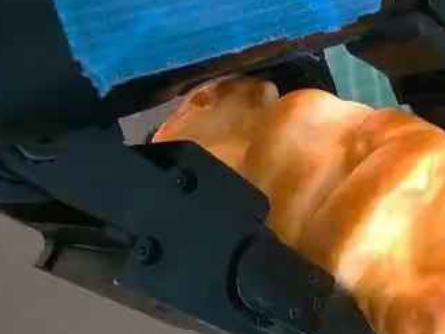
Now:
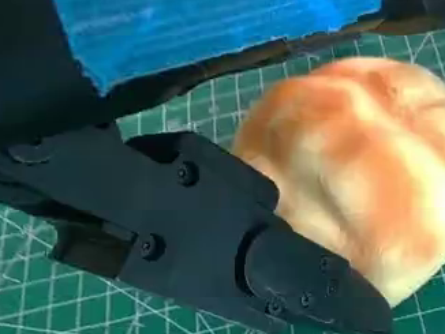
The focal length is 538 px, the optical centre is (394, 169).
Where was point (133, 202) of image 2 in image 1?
on the gripper
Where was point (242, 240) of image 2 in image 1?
on the gripper
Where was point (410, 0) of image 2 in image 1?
on the gripper
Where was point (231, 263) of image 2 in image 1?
on the gripper
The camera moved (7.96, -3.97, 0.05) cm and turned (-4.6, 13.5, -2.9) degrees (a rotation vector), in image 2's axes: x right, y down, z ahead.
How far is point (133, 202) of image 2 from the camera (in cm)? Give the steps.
Same point in image 1: it moves with the camera, so can't triangulate
Estimated depth ≈ 7.3 cm
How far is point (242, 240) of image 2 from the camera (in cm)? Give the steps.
Same point in image 1: it moves with the camera, so can't triangulate
Estimated depth ≈ 8.8 cm
